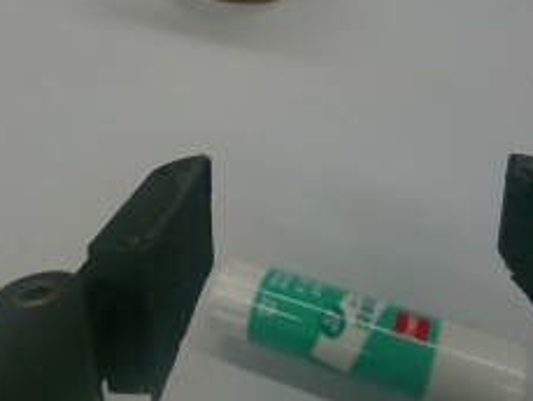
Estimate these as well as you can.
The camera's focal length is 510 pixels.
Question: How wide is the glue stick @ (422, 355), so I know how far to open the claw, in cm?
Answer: Close to 2.3 cm.

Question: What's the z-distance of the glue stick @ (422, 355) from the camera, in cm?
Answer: It's roughly 14.4 cm from the lens.

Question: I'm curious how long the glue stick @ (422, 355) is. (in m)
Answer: Somewhere around 0.094 m.

